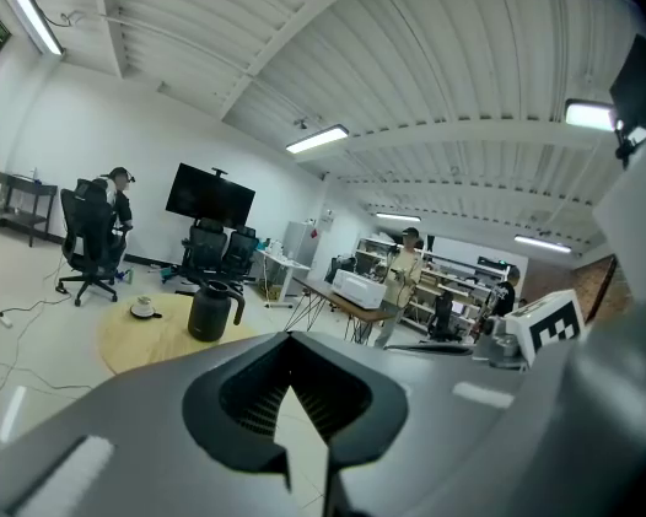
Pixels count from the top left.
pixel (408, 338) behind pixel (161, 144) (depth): 1.56 m.
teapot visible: Yes.
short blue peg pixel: No short blue peg in view.
